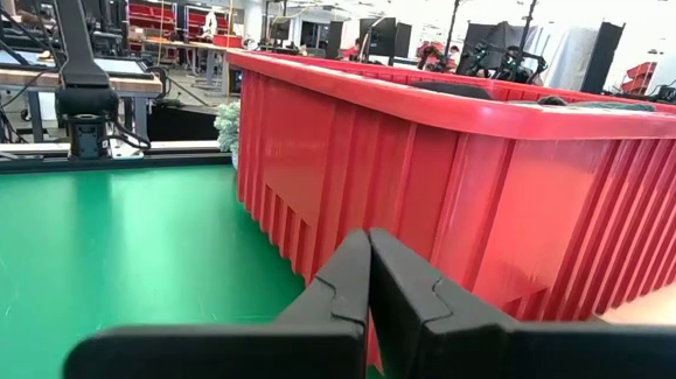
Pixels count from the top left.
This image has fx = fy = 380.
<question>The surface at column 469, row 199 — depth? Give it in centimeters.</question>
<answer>20.9 centimeters.</answer>
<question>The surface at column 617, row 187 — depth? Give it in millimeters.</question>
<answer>281 millimeters.</answer>
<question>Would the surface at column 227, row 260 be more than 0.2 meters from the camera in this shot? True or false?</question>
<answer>True.</answer>
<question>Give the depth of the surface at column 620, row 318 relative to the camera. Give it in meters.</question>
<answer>0.372 meters.</answer>
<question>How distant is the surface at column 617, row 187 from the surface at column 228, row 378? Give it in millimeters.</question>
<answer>327 millimeters.</answer>
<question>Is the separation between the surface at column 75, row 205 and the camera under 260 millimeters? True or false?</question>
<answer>False.</answer>
